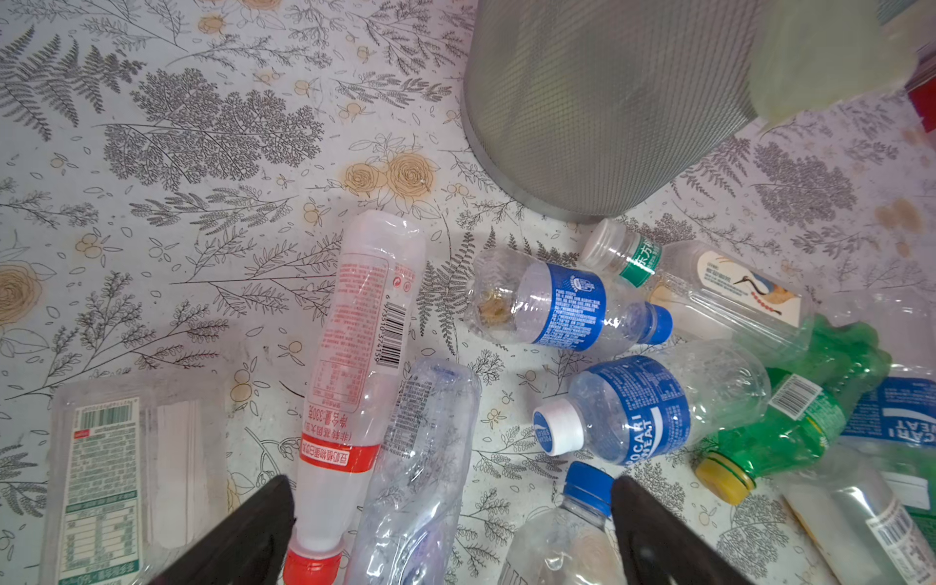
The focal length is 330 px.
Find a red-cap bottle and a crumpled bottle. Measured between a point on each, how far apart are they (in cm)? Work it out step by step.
Red-cap bottle: pixel (354, 355), depth ≈ 18.6 cm
Crumpled bottle: pixel (420, 455), depth ≈ 19.3 cm
Difference across the image ≈ 6.7 cm
Depth difference = 19.3 - 18.6 = 0.7 cm
Total distance = √(difference across the image² + depth difference²) = √(6.7² + 0.7²) = 6.7 cm
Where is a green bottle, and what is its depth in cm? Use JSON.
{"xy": [799, 420], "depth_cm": 23.0}
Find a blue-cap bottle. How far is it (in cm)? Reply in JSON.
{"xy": [583, 507], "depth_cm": 20.4}
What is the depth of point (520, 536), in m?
0.210
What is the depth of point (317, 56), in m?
0.300
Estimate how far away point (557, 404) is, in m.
0.218
